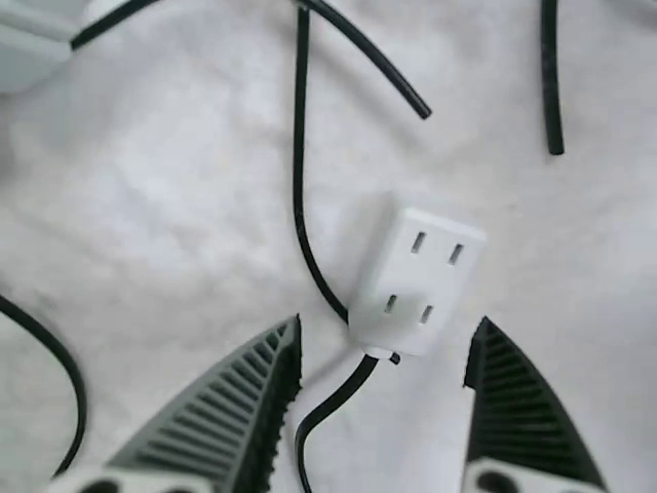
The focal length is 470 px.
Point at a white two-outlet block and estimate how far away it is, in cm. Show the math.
Position in the image: (414, 279)
Endpoints: (367, 265), (455, 304)
Size in the image = sqrt((455 - 367)^2 + (304 - 265)^2) = 96 px
Actual size: about 3.1 cm
Distance = focal length * actual size / size in the image = 470 * 3.1 / 96 = 15.2 cm
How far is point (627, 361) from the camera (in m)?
0.180
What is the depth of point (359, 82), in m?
0.122
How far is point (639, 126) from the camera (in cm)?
13.2
